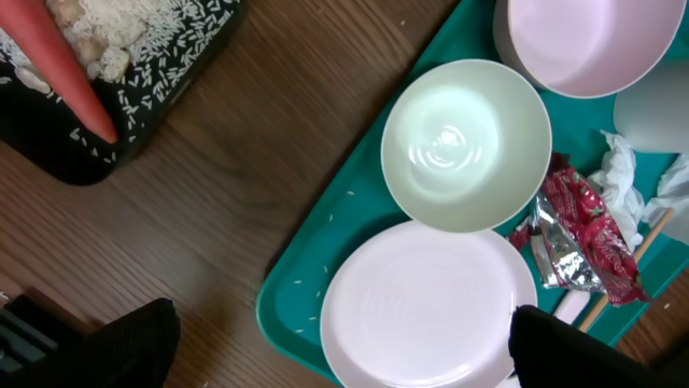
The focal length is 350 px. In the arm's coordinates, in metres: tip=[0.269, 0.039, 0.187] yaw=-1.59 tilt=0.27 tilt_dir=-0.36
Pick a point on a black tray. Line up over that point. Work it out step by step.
Black tray: pixel (141, 128)
Where the gripper would land: (322, 192)
Offset right in the picture ≈ -0.136 m
Offset up in the picture ≈ 0.046 m
Picture right, in the arm's axes = (cos(yaw), sin(yaw)) = (cos(-1.59), sin(-1.59)) = (-0.019, -1.000)
Picture up, in the arm's axes = (-sin(yaw), cos(yaw)) = (1.000, -0.019)
Move = offset right · picture right + offset up · picture up = -0.136 · (-0.019, -1.000) + 0.046 · (1.000, -0.019) = (0.049, 0.135) m
Goal = tip + move = (0.269, 0.039) + (0.049, 0.135) = (0.318, 0.174) m
Distance to move = √(0.049² + 0.135²) = 0.144 m
Lined up before moving (within 0.02 m)? 0.144 ≥ 0.02, so no
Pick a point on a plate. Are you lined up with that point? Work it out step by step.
Plate: pixel (427, 307)
Where the gripper would land: (322, 192)
Offset right in the picture ≈ 0.093 m
Offset up in the picture ≈ -0.107 m
Picture right, in the arm's axes = (cos(yaw), sin(yaw)) = (cos(-1.59), sin(-1.59)) = (-0.019, -1.000)
Picture up, in the arm's axes = (-sin(yaw), cos(yaw)) = (1.000, -0.019)
Move = offset right · picture right + offset up · picture up = 0.093 · (-0.019, -1.000) + (-0.107) · (1.000, -0.019) = (-0.109, -0.091) m
Goal = tip + move = (0.269, 0.039) + (-0.109, -0.091) = (0.160, -0.052) m
Distance to move = √((-0.109)² + (-0.091)²) = 0.142 m
Lined up (within 0.02 m)? 0.142 ≥ 0.02, so no
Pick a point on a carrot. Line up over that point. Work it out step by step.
Carrot: pixel (70, 65)
Where the gripper would land: (322, 192)
Offset right in the picture ≈ -0.169 m
Offset up in the picture ≈ 0.088 m
Picture right, in the arm's axes = (cos(yaw), sin(yaw)) = (cos(-1.59), sin(-1.59)) = (-0.019, -1.000)
Picture up, in the arm's axes = (-sin(yaw), cos(yaw)) = (1.000, -0.019)
Move = offset right · picture right + offset up · picture up = -0.169 · (-0.019, -1.000) + 0.088 · (1.000, -0.019) = (0.091, 0.167) m
Goal = tip + move = (0.269, 0.039) + (0.091, 0.167) = (0.360, 0.206) m
Distance to move = √(0.091² + 0.167²) = 0.190 m
Lined up before moving (within 0.02 m)? 0.190 ≥ 0.02, so no
